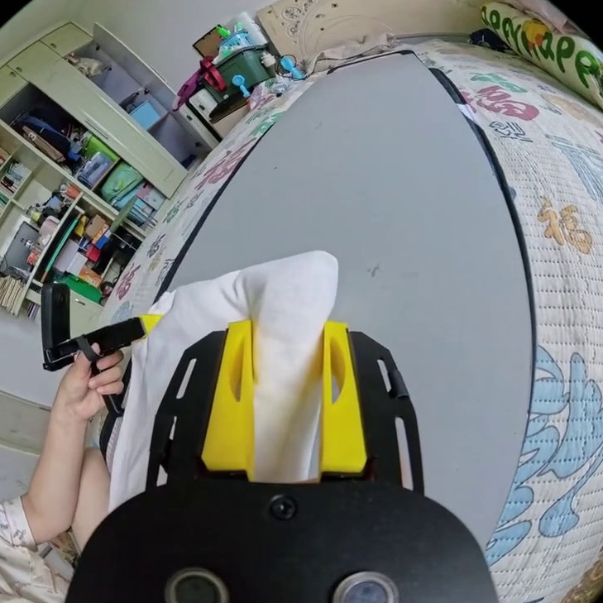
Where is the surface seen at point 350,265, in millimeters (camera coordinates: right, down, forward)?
(55, -42, 262)

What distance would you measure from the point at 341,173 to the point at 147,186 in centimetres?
321.5

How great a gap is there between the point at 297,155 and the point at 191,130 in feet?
10.863

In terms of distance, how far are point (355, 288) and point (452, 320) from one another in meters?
0.102

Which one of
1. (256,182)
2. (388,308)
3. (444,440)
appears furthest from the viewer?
(256,182)

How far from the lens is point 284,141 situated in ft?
1.881

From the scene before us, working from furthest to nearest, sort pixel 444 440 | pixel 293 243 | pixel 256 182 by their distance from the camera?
pixel 256 182
pixel 293 243
pixel 444 440

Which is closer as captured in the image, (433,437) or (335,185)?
(433,437)

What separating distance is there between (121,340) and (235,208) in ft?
1.152

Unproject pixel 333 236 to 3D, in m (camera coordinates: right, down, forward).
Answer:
(0.042, -0.084, 0.297)

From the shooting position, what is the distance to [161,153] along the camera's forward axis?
8.137ft

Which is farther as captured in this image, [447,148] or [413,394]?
[447,148]

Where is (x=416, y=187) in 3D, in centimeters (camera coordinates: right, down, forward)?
(15.4, -15.6, 27.8)

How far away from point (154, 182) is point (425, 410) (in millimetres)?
3438

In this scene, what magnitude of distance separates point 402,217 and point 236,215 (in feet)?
1.090

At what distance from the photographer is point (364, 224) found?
0.284 metres

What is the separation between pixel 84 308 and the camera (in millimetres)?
1951

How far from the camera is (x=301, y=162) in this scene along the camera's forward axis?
0.454 m

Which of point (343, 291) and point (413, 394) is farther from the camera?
point (343, 291)

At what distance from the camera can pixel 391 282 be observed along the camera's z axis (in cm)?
22.9

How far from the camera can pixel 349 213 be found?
12.06 inches

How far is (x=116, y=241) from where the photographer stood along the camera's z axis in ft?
7.382

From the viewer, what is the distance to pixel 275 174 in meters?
0.476
